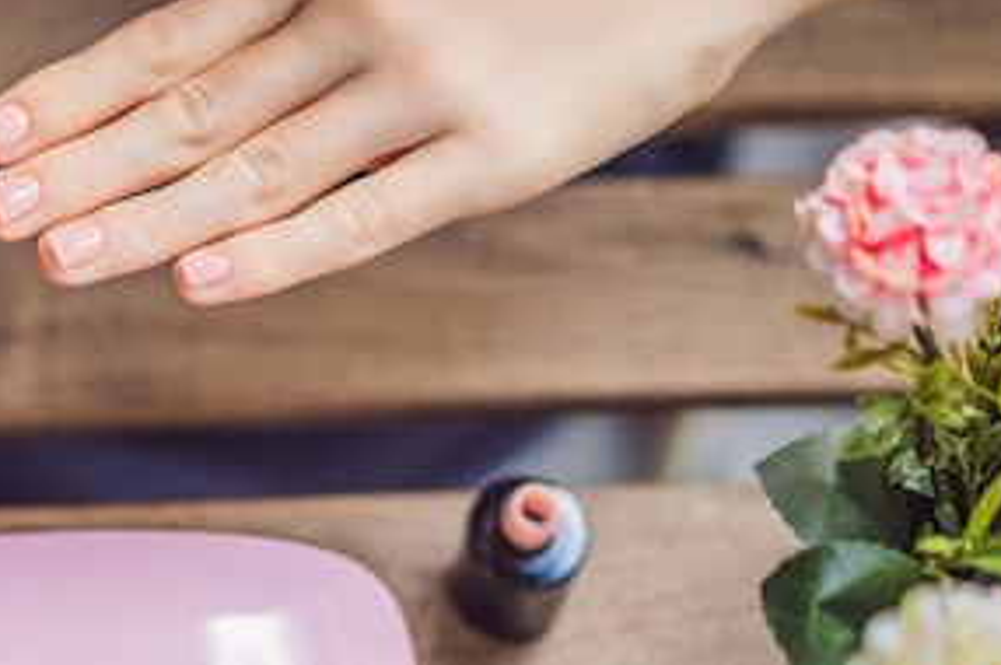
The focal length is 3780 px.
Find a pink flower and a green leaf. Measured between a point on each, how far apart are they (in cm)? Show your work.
Pink flower: at (922, 229), depth ≈ 74.0 cm
Green leaf: at (831, 491), depth ≈ 82.0 cm
Gap in the image plane ≈ 5.6 cm
Depth gap = 82.0 - 74.0 = 8.0 cm
Total distance = √(gap in the image plane² + depth gap²) = √(5.6² + 8.0²) = 9.8 cm
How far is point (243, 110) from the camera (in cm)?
96.2
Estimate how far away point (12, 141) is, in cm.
93.6
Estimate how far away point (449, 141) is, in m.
0.958
